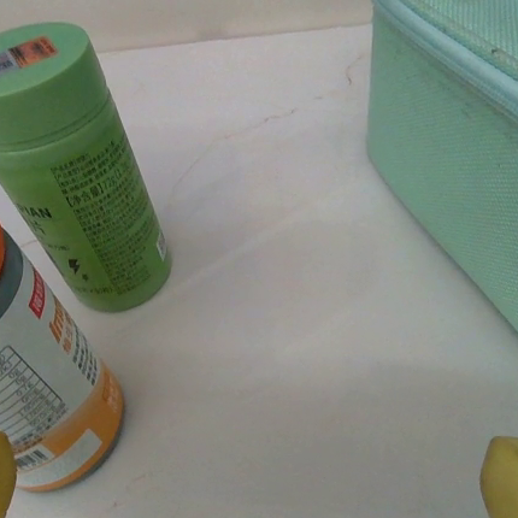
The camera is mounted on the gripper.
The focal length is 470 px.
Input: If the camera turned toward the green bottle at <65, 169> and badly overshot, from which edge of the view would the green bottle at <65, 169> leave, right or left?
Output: Right.
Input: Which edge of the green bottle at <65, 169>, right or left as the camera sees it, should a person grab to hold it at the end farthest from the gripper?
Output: Left.
